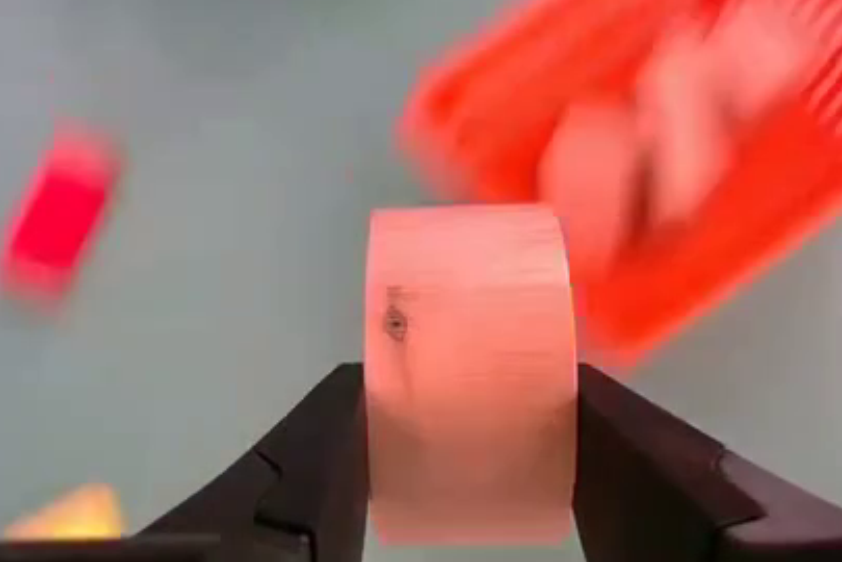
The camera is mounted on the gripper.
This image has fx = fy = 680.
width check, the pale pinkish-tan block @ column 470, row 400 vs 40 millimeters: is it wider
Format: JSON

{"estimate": false}

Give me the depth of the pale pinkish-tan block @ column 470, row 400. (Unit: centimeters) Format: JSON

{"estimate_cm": 9.5}

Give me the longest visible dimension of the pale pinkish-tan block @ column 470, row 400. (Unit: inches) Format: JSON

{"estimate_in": 2.1}

